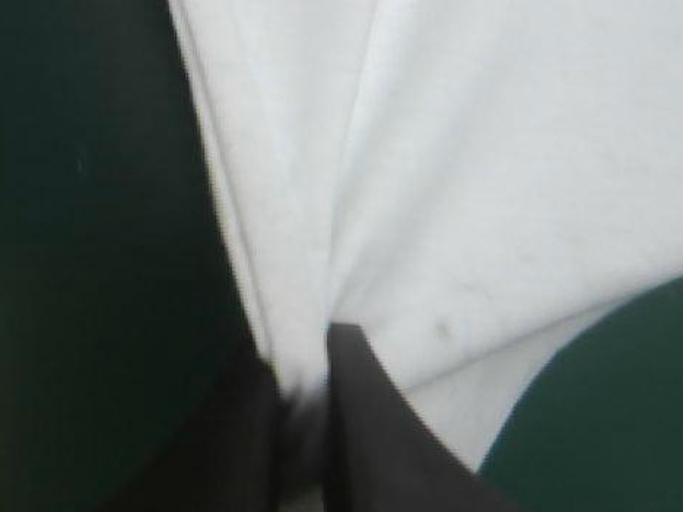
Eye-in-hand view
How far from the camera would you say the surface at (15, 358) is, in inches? Approximately 7.7 in.
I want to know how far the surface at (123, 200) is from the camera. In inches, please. 7.8 in from the camera.
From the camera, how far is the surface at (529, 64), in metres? Approximately 0.219 m.
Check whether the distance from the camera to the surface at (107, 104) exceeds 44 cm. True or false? false
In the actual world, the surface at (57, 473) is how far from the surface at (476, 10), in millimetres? Just about 179 mm.
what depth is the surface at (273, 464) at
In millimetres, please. 92 mm or so.
